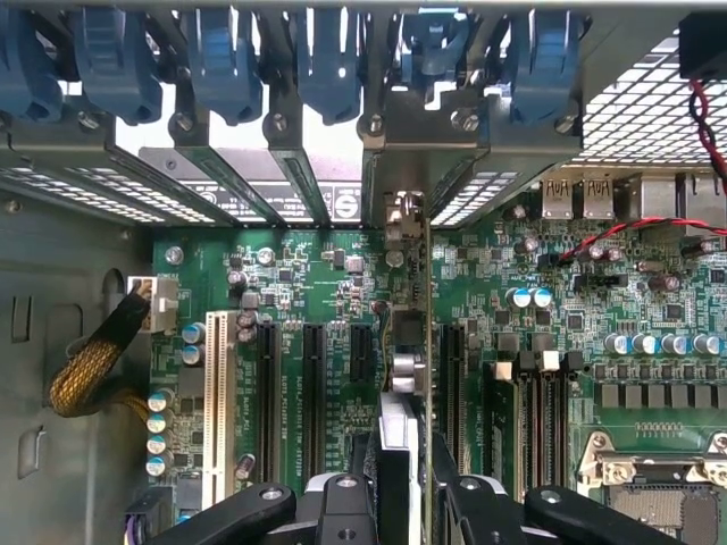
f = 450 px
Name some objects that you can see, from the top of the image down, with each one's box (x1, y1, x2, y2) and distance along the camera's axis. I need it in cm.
blue plastic clip: [0, 6, 62, 123], 8.4 cm
blue plastic clip: [72, 7, 162, 125], 8.1 cm
blue plastic clip: [186, 8, 262, 126], 8.2 cm
blue plastic clip: [298, 8, 361, 125], 8.3 cm
blue plastic clip: [402, 9, 469, 95], 8.4 cm
blue plastic clip: [505, 11, 583, 125], 8.1 cm
green motherboard: [154, 220, 727, 544], 20.3 cm
white expansion slot: [202, 311, 236, 509], 18.9 cm
black expansion slot: [302, 324, 326, 486], 20.0 cm
black expansion slot: [257, 324, 282, 483], 19.8 cm
black expansion slot: [349, 324, 375, 383], 19.9 cm
black expansion slot: [440, 325, 467, 472], 19.7 cm
silver capacitor: [661, 334, 687, 355], 19.6 cm
silver capacitor: [693, 334, 721, 355], 19.7 cm
silver capacitor: [633, 334, 657, 355], 19.6 cm
silver capacitor: [604, 334, 628, 355], 19.6 cm
silver capacitor: [147, 388, 175, 412], 19.4 cm
silver capacitor: [147, 409, 174, 434], 19.3 cm
silver capacitor: [147, 431, 172, 455], 19.2 cm
silver capacitor: [145, 451, 173, 477], 19.1 cm

